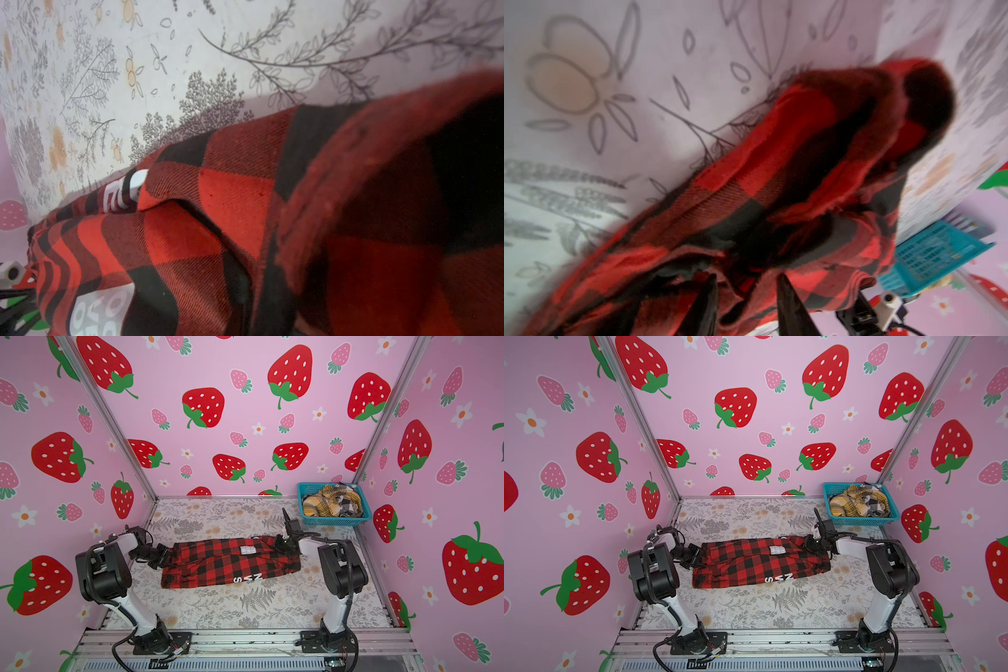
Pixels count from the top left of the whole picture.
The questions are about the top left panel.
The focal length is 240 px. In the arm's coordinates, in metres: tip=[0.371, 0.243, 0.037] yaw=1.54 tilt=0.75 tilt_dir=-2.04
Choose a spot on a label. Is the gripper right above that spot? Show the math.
Label: pixel (104, 318)
Spot straight below the gripper: (282, 292)
Error right in the picture: about -0.103 m
Error up in the picture: about -0.039 m
Picture right, in the arm's axes = (cos(yaw), sin(yaw)) = (cos(1.54), sin(1.54)) = (0.031, 1.000)
Picture up, in the arm's axes = (-sin(yaw), cos(yaw)) = (-1.000, 0.031)
Move = error right * picture right + error up * picture up = -0.103 * (0.031, 1.000) + (-0.039) * (-1.000, 0.031) = (0.036, -0.104) m
Goal = tip + move = (0.371, 0.243) + (0.036, -0.104) = (0.407, 0.139) m
Distance to move = sqrt(0.036^2 + (-0.104)^2) = 0.110 m
Lined up (within 0.02 m)? 0.110 >= 0.02, so no
